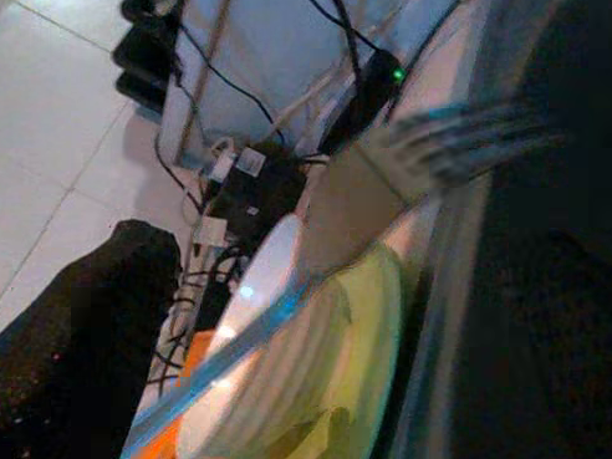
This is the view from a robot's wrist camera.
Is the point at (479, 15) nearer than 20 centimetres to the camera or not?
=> No
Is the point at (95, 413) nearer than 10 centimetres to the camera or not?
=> Yes
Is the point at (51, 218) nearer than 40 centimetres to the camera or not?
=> No
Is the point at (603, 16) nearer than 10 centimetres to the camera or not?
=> No
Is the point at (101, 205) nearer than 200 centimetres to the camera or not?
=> Yes
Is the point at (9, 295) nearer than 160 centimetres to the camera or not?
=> Yes
